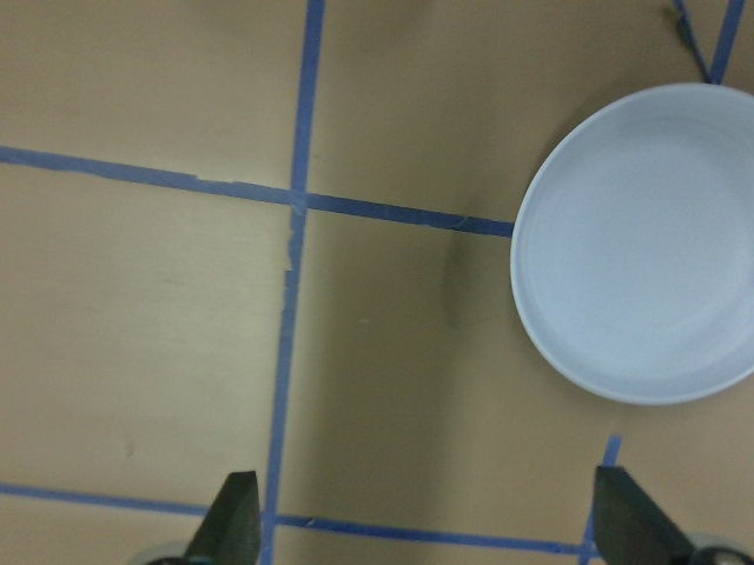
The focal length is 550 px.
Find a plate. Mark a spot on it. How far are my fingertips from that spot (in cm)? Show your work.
Where the fingertips would meet: at (422, 480), depth ~ 16.0 cm
Plate: at (632, 252), depth ~ 36.1 cm
Ahead = object depth - fingertip depth = 36.1 - 16.0 = 20.1 cm
Right of the fingertips ~ 15.4 cm
Down from the fingertips ~ -7.9 cm
Distance = sqrt(ahead**2 + right**2 + down**2) = sqrt(20.1**2 + 15.4**2 + (-7.9)**2) = 26.5 cm
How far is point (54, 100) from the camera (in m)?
0.328
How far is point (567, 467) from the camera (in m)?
0.403
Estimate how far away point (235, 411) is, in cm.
38.3
